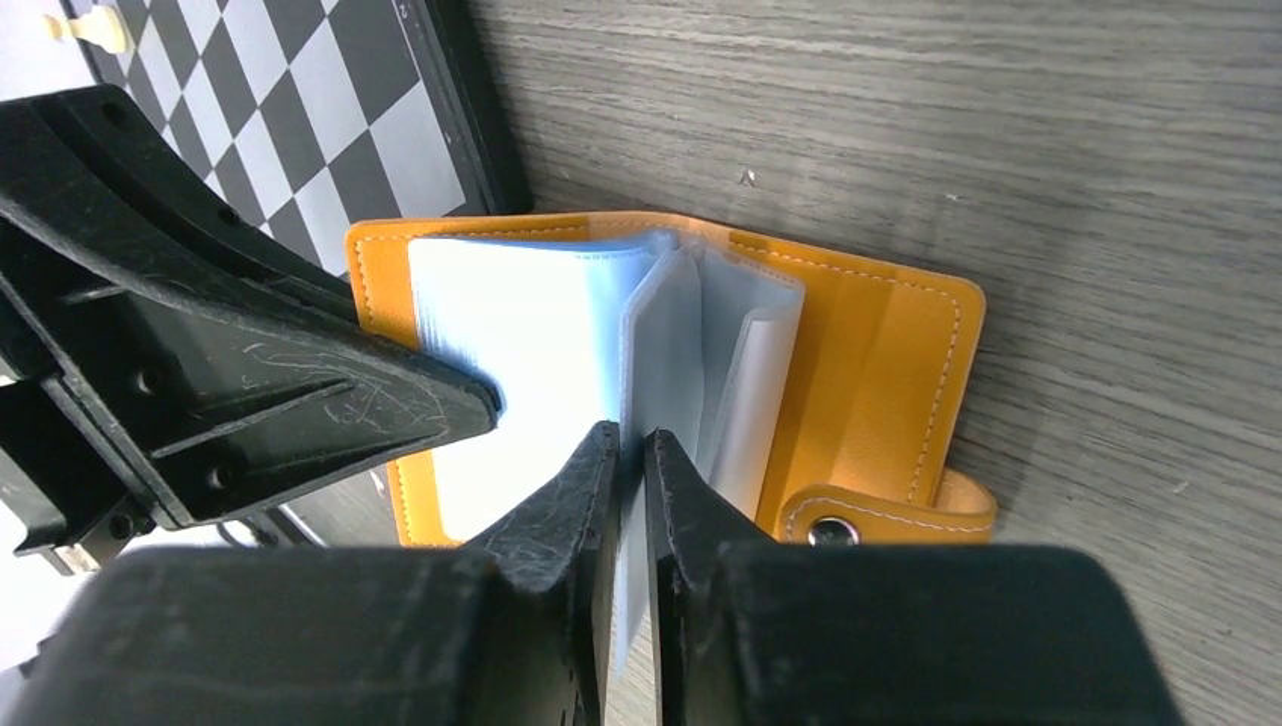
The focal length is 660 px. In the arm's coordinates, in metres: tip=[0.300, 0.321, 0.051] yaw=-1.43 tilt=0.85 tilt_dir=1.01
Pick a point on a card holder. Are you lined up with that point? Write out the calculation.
Card holder: pixel (892, 316)
Where the gripper would land if lowered vertically: (702, 401)
Offset right in the image ≈ 0.044 m
Offset up in the image ≈ 0.030 m
Image right, in the arm's axes = (cos(yaw), sin(yaw)) = (cos(-1.43), sin(-1.43)) = (0.140, -0.990)
Image up, in the arm's axes = (-sin(yaw), cos(yaw)) = (0.990, 0.140)
Move = offset right * image right + offset up * image up = 0.044 * (0.140, -0.990) + 0.030 * (0.990, 0.140) = (0.036, -0.039) m
Target = tip + move = (0.300, 0.321) + (0.036, -0.039) = (0.336, 0.282) m
Length of the move = sqrt(0.036^2 + (-0.039)^2) = 0.053 m
Lined up (within 0.02 m)? 0.053 >= 0.02, so no
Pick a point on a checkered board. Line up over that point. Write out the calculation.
Checkered board: pixel (274, 83)
Where the gripper would land if lowered vertically: (702, 401)
Offset right in the image ≈ -0.184 m
Offset up in the image ≈ 0.078 m
Image right, in the arm's axes = (cos(yaw), sin(yaw)) = (cos(-1.43), sin(-1.43)) = (0.140, -0.990)
Image up, in the arm's axes = (-sin(yaw), cos(yaw)) = (0.990, 0.140)
Move = offset right * image right + offset up * image up = -0.184 * (0.140, -0.990) + 0.078 * (0.990, 0.140) = (0.051, 0.193) m
Target = tip + move = (0.300, 0.321) + (0.051, 0.193) = (0.351, 0.514) m
Length of the move = sqrt(0.051^2 + 0.193^2) = 0.200 m
Lined up before moving (within 0.02 m)? 0.200 >= 0.02, so no
